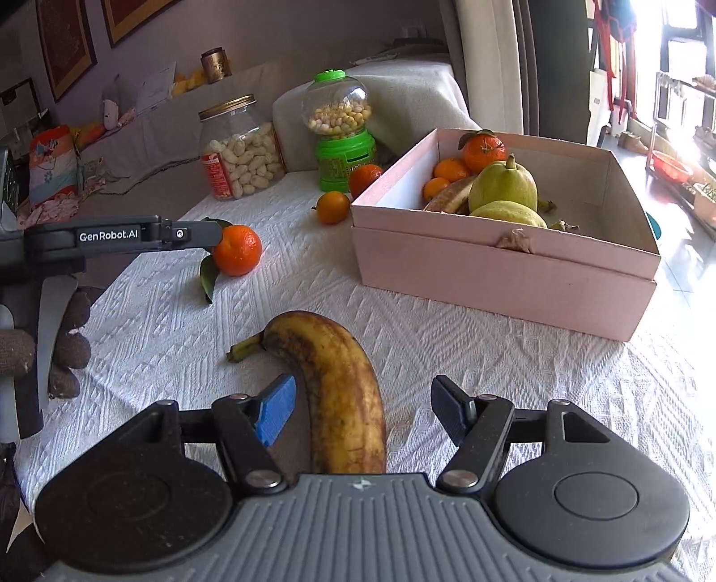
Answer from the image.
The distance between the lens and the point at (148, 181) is 104.7 centimeters.
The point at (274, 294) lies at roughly 26.3 centimeters from the camera.
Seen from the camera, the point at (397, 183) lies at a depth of 26.1 centimeters.
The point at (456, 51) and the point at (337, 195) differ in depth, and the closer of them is the point at (337, 195).
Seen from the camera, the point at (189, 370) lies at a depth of 21.5 centimeters.
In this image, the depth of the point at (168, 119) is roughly 109.8 centimeters.
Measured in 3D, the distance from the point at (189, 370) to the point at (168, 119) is 139.8 centimeters.
